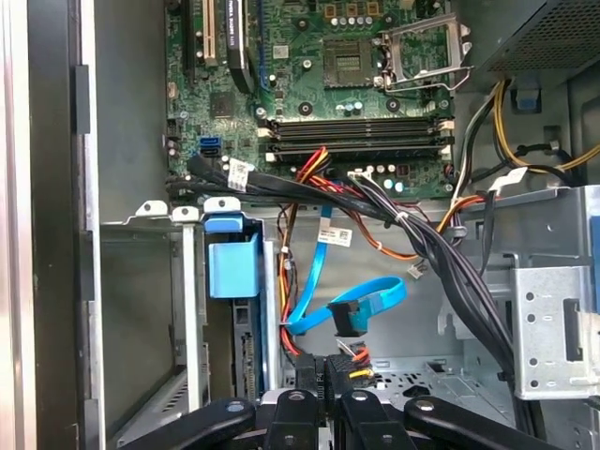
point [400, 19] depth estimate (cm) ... 31.9
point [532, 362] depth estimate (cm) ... 17.0
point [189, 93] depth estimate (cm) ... 32.2
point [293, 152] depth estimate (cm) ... 30.5
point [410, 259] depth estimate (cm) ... 30.8
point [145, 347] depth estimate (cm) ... 26.1
